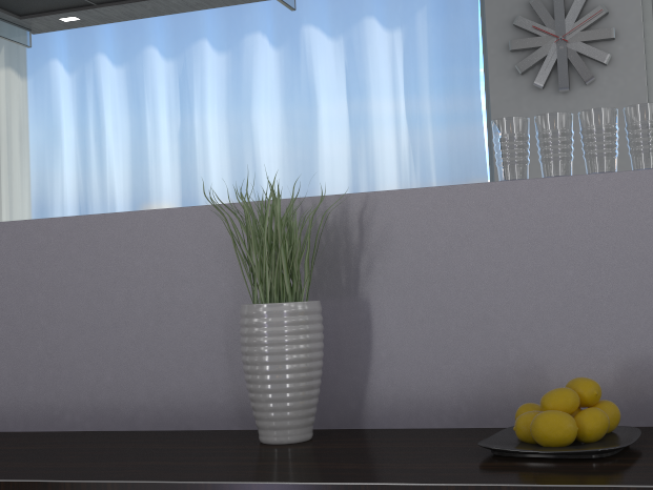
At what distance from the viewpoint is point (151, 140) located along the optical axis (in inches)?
210

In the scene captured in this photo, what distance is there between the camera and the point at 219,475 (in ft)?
4.54

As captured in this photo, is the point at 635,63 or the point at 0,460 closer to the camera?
the point at 0,460

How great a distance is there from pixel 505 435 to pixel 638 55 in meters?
3.33

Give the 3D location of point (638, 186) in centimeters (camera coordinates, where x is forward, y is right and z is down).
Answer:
(160, 55, -10)

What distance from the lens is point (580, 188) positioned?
1.63m

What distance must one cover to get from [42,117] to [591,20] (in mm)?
3166

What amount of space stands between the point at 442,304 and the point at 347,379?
0.77 feet

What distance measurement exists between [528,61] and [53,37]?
283 centimetres

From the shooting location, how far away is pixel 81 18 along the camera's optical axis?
10.0 ft

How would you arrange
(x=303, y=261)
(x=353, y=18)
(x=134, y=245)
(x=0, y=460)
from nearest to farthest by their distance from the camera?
(x=0, y=460) → (x=303, y=261) → (x=134, y=245) → (x=353, y=18)

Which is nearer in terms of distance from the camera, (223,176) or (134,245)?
(134,245)

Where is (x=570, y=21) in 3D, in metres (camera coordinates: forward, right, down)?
(4.40, 1.17, -1.07)

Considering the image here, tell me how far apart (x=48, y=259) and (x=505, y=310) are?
0.97 m

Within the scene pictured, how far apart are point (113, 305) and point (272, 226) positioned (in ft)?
1.27

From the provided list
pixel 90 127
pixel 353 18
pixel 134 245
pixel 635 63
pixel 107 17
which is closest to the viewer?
pixel 134 245

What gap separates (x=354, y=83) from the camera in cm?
489

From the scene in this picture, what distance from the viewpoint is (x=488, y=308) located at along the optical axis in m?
1.68

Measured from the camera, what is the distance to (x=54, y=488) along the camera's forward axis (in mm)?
1427

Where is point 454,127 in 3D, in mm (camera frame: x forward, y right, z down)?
(4688, 650, -594)

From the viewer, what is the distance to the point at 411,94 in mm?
4780

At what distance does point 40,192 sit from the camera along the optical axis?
555 cm

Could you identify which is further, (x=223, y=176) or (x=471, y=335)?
(x=223, y=176)
